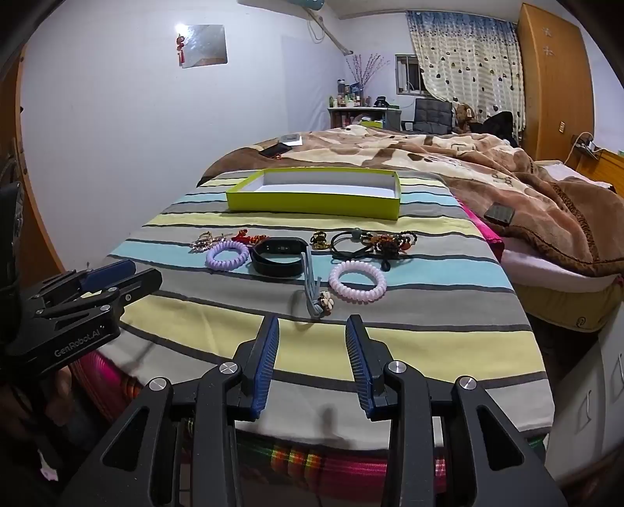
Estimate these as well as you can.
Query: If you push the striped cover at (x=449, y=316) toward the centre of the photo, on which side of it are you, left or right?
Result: right
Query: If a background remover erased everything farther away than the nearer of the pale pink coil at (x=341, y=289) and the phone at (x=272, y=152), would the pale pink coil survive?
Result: yes
